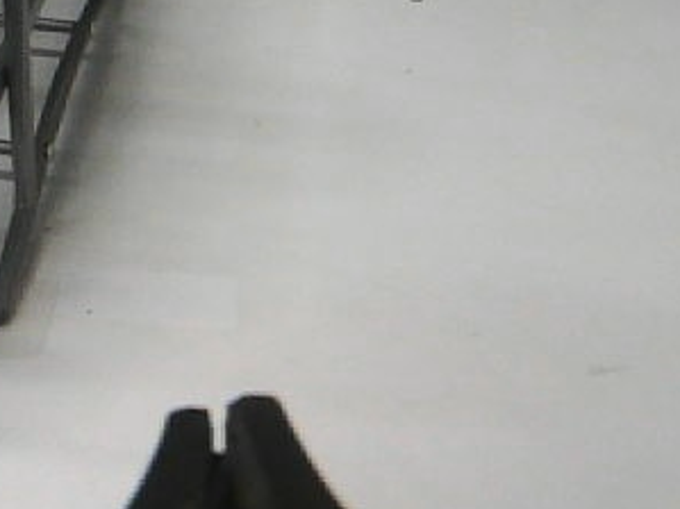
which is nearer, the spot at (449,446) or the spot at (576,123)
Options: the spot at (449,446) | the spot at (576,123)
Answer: the spot at (449,446)
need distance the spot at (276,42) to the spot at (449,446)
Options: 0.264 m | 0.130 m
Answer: 0.264 m
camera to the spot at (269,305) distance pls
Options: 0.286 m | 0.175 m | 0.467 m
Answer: 0.467 m
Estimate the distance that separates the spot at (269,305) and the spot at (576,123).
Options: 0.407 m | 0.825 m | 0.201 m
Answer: 0.201 m
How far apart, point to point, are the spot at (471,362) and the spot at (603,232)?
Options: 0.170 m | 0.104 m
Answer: 0.104 m
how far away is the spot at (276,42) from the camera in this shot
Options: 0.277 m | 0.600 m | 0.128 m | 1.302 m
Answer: 0.600 m
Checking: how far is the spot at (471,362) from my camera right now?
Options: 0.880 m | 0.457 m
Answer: 0.457 m
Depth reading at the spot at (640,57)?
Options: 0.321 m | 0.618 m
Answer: 0.618 m
